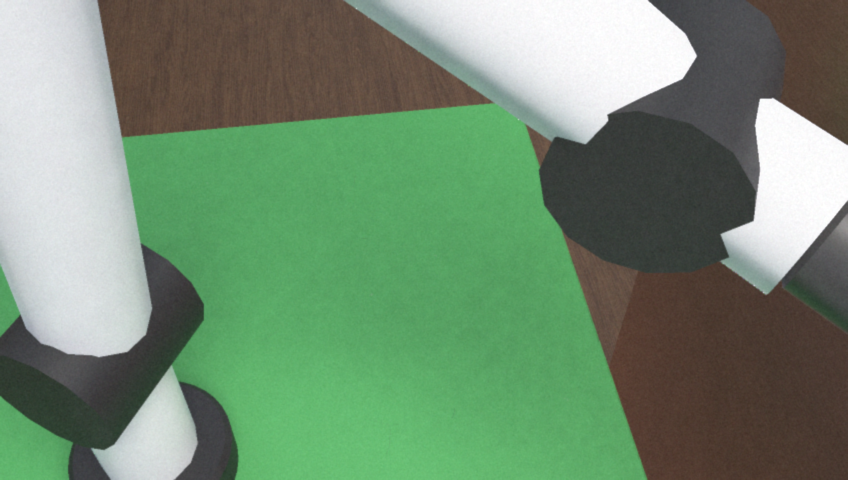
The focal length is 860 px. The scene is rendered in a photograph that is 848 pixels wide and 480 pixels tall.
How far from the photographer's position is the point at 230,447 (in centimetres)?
56.4

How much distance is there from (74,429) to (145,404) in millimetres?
40

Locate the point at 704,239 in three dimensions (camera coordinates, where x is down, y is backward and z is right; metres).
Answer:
(0.000, -0.321, 0.105)

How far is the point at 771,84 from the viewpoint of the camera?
329mm

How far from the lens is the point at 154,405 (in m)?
0.490

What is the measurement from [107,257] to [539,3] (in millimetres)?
223

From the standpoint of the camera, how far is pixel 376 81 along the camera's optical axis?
215.3 cm

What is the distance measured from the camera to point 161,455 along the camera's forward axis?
521 mm

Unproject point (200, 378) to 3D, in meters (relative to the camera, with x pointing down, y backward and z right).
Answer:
(0.103, -0.636, -0.166)

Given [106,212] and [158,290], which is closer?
[106,212]

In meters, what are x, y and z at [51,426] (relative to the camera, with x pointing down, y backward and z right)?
(0.102, -0.467, -0.203)

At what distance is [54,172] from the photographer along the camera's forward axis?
32.4cm

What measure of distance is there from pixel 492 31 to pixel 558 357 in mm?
419

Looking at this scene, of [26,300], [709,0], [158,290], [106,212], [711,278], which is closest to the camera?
[709,0]

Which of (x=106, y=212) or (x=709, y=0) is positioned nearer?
(x=709, y=0)

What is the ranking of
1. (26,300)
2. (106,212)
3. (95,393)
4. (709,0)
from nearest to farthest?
(709,0)
(106,212)
(26,300)
(95,393)

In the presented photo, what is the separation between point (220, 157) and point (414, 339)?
273 mm

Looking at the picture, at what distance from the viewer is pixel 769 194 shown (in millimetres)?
303

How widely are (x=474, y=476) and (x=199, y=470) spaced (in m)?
0.183

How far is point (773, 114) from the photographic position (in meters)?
0.313

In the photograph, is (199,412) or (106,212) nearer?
(106,212)

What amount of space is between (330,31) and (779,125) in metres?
2.085

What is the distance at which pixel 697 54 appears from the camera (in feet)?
1.026
